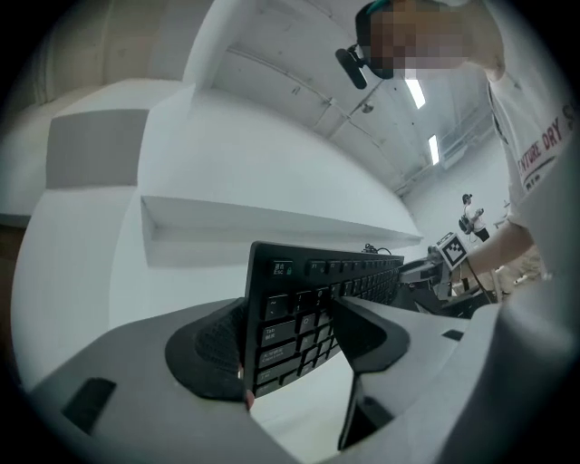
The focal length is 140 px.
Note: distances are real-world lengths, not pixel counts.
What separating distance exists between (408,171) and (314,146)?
11.753 feet

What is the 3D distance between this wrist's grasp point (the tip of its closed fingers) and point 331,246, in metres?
0.75

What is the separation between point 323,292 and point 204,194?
0.42 meters

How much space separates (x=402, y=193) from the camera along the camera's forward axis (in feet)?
12.29

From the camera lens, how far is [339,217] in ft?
2.32

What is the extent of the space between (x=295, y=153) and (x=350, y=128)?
161.2 cm

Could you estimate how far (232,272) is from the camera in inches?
17.93

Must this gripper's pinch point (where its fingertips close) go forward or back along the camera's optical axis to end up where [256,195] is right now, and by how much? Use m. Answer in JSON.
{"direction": "forward", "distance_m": 0.365}

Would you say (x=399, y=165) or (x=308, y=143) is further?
(x=399, y=165)

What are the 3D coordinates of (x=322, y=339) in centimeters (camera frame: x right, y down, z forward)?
(2.5, 8.6, 9.0)

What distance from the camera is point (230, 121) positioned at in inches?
26.83

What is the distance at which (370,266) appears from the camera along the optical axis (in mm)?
118

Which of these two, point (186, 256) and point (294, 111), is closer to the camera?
point (186, 256)

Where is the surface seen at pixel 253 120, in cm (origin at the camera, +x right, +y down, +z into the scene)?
(-28.6, -85.6, 86.6)

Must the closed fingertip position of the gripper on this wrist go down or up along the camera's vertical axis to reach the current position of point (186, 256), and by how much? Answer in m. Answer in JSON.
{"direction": "down", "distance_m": 0.035}

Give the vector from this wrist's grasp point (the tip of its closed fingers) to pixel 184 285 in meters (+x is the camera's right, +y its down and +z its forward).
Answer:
(-0.340, 0.117, 0.239)

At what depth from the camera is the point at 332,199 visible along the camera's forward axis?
77.7 cm

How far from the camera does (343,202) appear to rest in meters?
0.84

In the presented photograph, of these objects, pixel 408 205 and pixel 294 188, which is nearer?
pixel 294 188

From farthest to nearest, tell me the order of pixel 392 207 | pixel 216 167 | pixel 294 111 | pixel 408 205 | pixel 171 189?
pixel 408 205, pixel 392 207, pixel 294 111, pixel 216 167, pixel 171 189

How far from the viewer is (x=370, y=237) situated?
1.18 meters

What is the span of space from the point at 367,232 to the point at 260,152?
984 millimetres

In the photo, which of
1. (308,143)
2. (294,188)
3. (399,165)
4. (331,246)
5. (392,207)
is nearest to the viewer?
(294,188)

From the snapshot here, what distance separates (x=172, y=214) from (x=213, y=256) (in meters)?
0.20

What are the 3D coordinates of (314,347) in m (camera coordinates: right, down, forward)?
(0.018, 0.091, 0.086)

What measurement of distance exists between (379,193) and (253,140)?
1.88 m

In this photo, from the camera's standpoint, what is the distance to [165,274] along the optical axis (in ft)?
1.08
